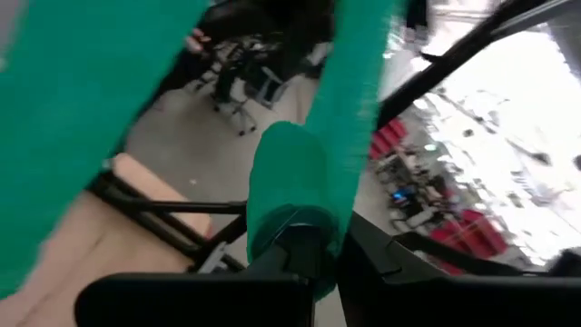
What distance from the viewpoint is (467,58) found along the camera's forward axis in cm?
51.3

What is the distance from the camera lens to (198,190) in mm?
2261

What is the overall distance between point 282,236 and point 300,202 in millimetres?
17

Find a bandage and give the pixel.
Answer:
(82, 127)

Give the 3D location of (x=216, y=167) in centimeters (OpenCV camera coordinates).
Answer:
(-68.6, 1.5, 265.9)

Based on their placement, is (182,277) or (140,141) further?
(140,141)

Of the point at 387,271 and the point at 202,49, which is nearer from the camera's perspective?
the point at 387,271

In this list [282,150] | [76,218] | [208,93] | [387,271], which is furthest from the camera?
[208,93]

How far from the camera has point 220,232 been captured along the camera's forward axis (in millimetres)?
732

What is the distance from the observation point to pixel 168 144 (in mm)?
2323

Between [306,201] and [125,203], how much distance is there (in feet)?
2.328

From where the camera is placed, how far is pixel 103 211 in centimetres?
64.7

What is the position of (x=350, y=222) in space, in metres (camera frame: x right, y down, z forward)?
(0.017, 0.016, 0.086)

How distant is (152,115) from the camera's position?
2401mm

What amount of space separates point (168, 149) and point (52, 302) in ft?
6.351

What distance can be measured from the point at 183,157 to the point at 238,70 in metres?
1.138

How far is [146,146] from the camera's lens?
211.8 centimetres

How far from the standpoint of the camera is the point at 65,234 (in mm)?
557
